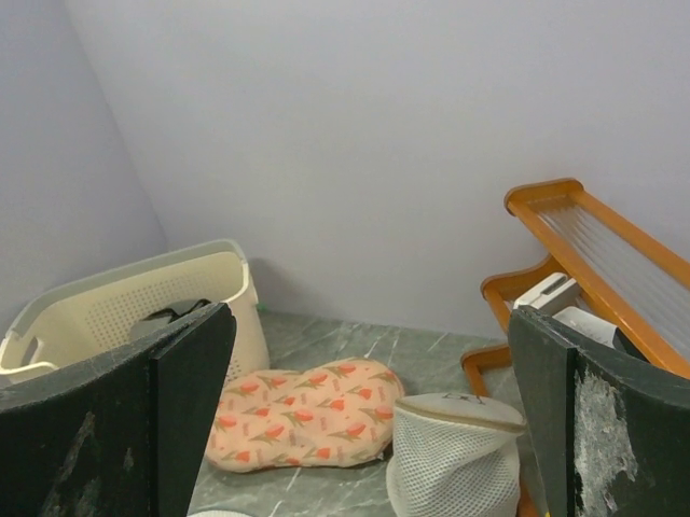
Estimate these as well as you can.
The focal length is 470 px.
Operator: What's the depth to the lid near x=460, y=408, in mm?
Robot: About 558 mm.
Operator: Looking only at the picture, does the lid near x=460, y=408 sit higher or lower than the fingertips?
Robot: In the picture, the lid near x=460, y=408 appears lower than the fingertips.
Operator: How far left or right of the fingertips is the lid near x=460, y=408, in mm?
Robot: That's 92 mm to the right.
